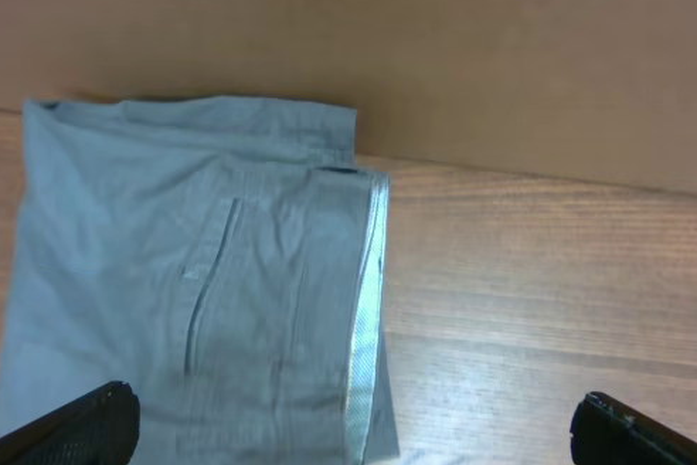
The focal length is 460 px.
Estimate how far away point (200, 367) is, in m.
0.302
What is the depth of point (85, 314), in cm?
30.8
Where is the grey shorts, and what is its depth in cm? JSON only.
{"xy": [201, 247], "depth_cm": 32.8}
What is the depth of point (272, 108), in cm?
34.7
